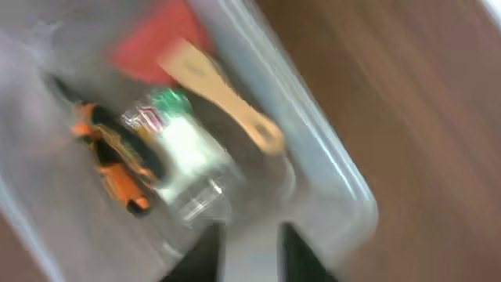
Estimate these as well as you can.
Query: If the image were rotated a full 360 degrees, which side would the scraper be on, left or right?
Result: left
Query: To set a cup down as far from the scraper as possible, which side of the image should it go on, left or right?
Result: right
